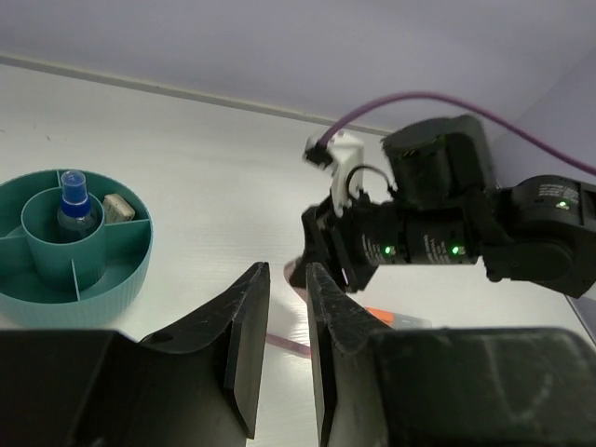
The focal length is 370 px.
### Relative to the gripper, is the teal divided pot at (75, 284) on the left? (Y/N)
Y

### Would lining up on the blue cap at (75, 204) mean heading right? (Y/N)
N

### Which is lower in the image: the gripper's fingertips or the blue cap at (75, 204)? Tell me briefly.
The gripper's fingertips are lower in the image.

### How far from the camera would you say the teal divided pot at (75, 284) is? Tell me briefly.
Approximately 33.0 cm.

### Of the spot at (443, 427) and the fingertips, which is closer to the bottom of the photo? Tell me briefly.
The spot at (443, 427) is nearer the bottom of the photo than the fingertips.

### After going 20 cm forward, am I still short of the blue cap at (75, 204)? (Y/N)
N

